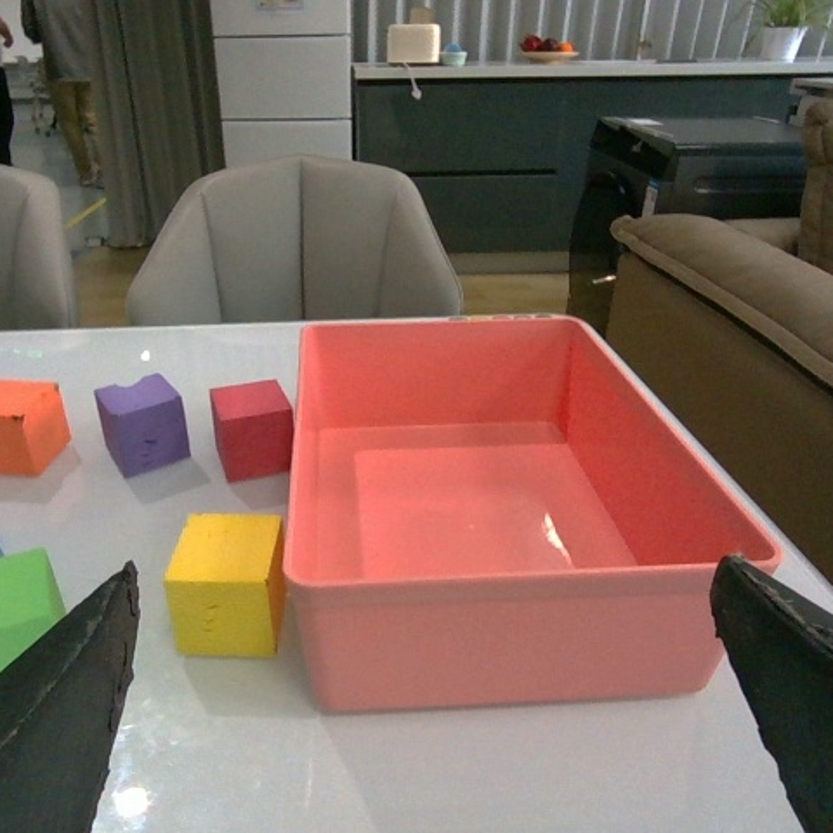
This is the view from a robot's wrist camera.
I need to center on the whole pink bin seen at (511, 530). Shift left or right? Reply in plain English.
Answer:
Should be right.
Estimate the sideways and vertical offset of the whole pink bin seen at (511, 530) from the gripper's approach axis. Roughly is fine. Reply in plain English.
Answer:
You'd move 5 inches right and 10 inches down.
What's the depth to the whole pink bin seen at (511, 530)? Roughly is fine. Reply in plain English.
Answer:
Roughly 20 inches.
